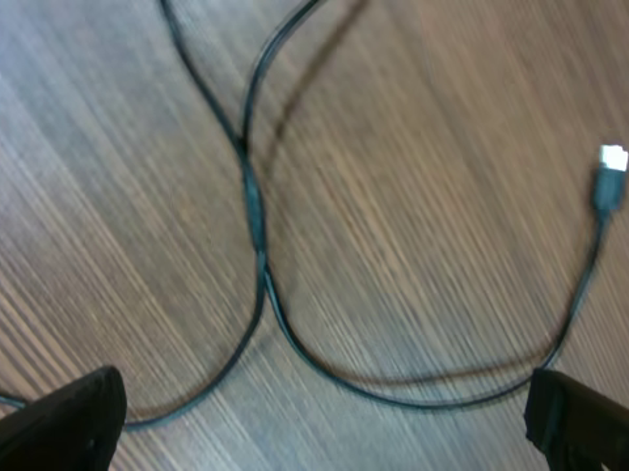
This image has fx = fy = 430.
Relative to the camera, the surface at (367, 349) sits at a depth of 0.178 m.
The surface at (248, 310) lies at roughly 0.175 m from the camera.
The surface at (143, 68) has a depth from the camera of 0.157 m.
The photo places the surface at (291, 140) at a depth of 0.162 m.
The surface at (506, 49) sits 0.154 m from the camera.
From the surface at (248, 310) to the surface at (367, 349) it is 0.052 m.
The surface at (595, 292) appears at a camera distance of 0.173 m.
